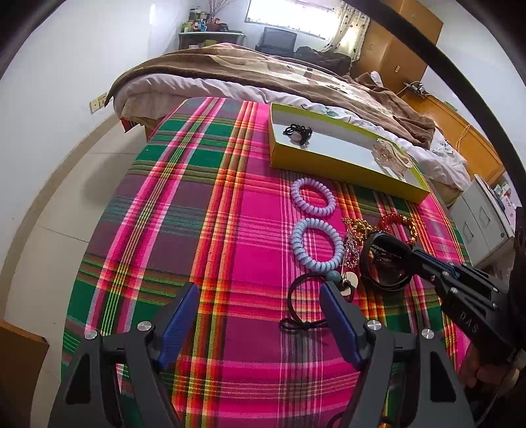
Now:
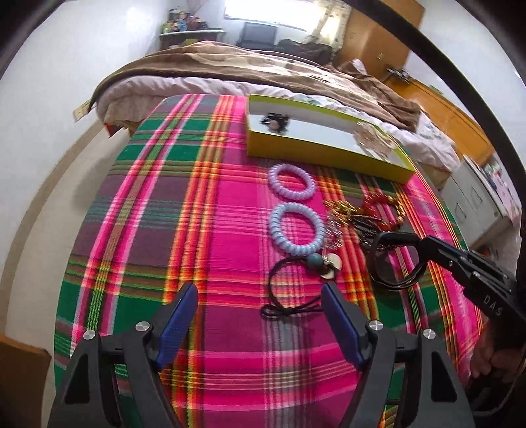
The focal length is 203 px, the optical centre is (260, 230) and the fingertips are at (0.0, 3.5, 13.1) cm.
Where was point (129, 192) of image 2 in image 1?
[150, 194]
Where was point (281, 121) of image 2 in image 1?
[303, 134]
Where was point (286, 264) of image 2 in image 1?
[306, 279]
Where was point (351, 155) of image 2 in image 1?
[370, 173]
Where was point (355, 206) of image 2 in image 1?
[371, 225]
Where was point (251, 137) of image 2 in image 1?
[275, 149]
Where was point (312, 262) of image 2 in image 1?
[330, 279]
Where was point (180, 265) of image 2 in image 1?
[202, 274]
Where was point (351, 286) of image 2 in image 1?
[365, 303]
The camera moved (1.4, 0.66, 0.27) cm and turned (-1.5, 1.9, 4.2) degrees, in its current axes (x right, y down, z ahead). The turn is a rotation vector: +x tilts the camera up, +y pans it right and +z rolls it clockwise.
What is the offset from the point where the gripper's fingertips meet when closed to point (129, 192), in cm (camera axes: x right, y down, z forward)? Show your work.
Same point in image 1: (150, 194)
Lens distortion: too large to triangulate
Estimated depth: about 17.1 cm
Right of the camera: about -13.3 cm
Down from the camera: about -3.8 cm
Offset = (right, down, depth) - fingertips = (-13.3, -3.8, 17.1) - (0.0, 3.5, 13.1) = (-13.3, -7.3, 4.0) cm
Is that point where the fingertips would close? no
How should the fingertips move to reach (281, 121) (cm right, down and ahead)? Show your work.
Same point in image 1: (303, 134)
Lens distortion: too large to triangulate
Estimated depth: about 27.0 cm
Right of the camera: about 3.1 cm
Down from the camera: about -16.1 cm
Offset = (right, down, depth) - fingertips = (3.1, -16.1, 27.0) - (0.0, 3.5, 13.1) = (3.1, -19.6, 13.9) cm
Is that point where the fingertips would close? no
